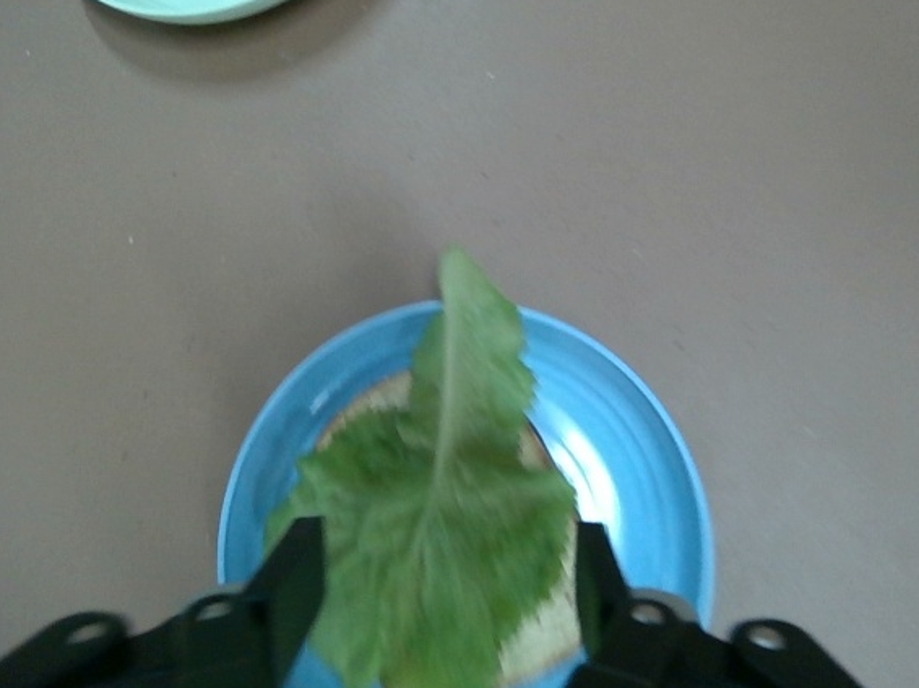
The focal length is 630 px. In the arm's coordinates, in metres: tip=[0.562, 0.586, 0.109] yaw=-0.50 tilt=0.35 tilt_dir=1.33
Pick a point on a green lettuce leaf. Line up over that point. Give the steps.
Green lettuce leaf: pixel (442, 498)
Going straight down, the gripper lands at: (485, 523)
Offset right in the picture ≈ -0.016 m
Offset up in the picture ≈ 0.010 m
Picture right, in the arm's axes = (cos(yaw), sin(yaw)) = (cos(-0.50), sin(-0.50)) = (0.878, -0.479)
Picture up, in the arm's axes = (-sin(yaw), cos(yaw)) = (0.479, 0.878)
Move = offset right × picture right + offset up × picture up = -0.016 × (0.878, -0.479) + 0.010 × (0.479, 0.878) = (-0.009, 0.016) m
Target = tip + move = (0.562, 0.586) + (-0.009, 0.016) = (0.553, 0.602) m
Distance to move = √((-0.009)² + 0.016²) = 0.018 m
Already lined up (within 0.02 m)? 0.018 < 0.02, so yes
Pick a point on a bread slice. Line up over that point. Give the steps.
Bread slice: pixel (539, 653)
Going straight down, the gripper lands at: (485, 523)
Offset right in the picture ≈ 0.020 m
Offset up in the picture ≈ -0.052 m
Picture right, in the arm's axes = (cos(yaw), sin(yaw)) = (cos(-0.50), sin(-0.50)) = (0.878, -0.479)
Picture up, in the arm's axes = (-sin(yaw), cos(yaw)) = (0.479, 0.878)
Move = offset right × picture right + offset up × picture up = 0.020 × (0.878, -0.479) + (-0.052) × (0.479, 0.878) = (-0.007, -0.055) m
Target = tip + move = (0.562, 0.586) + (-0.007, -0.055) = (0.555, 0.531) m
Distance to move = √((-0.007)² + (-0.055)²) = 0.055 m
Already lined up (within 0.02 m)? 0.055 ≥ 0.02, so no
